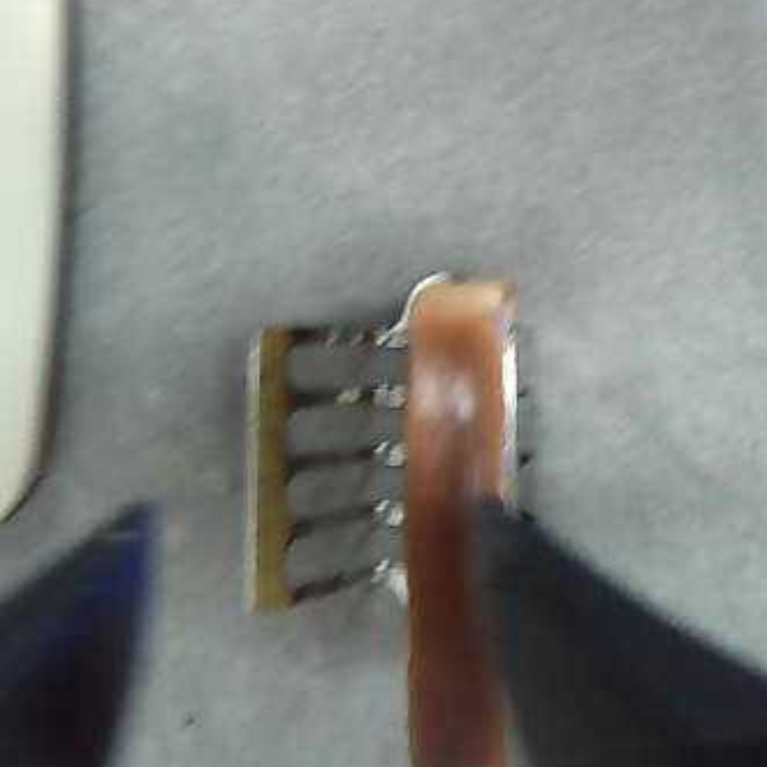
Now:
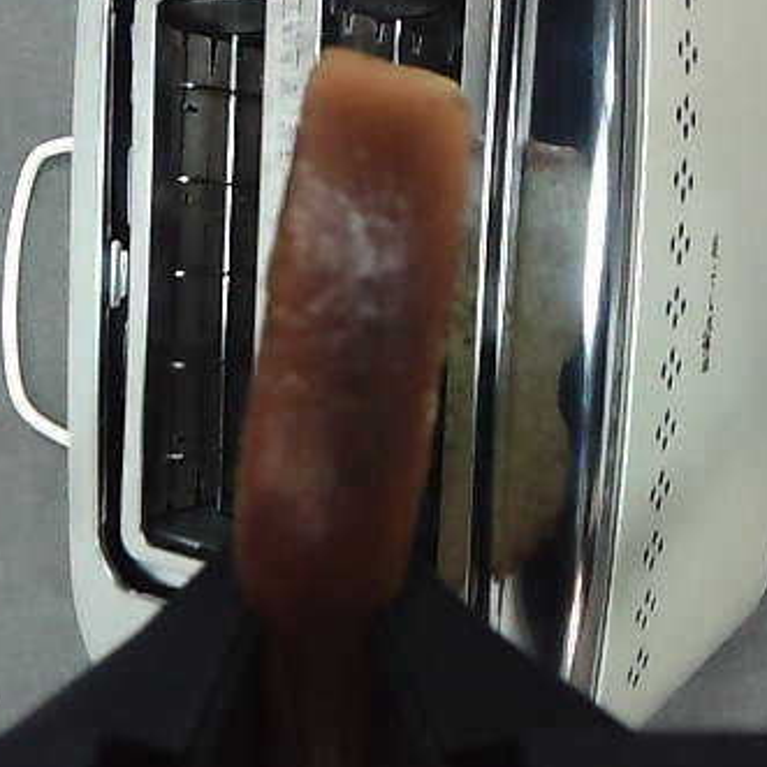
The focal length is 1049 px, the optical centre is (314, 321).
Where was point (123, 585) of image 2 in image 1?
out of view
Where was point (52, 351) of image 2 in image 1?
out of view
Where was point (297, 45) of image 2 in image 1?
out of view
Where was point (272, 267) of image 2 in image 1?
moved
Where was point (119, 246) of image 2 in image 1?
out of view
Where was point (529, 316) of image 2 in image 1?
out of view
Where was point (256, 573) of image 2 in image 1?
on the gripper
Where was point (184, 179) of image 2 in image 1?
out of view
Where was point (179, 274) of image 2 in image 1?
out of view
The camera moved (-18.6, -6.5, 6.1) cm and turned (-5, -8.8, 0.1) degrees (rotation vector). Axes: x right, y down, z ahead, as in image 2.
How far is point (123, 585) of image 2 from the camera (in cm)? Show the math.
Match in image 1: out of view, so can't triangulate
Depth by eye ≈ 28.1 cm
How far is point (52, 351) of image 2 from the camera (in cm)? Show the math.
Match in image 1: out of view, so can't triangulate
Depth by eye ≈ 56.8 cm
